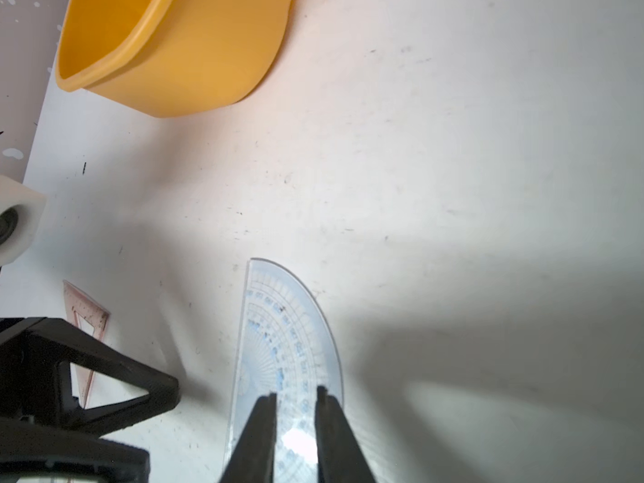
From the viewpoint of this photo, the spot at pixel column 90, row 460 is four inches away.
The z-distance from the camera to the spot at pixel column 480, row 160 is four inches.
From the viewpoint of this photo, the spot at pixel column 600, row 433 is three inches away.
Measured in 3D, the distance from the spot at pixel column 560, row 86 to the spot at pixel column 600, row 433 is three inches.
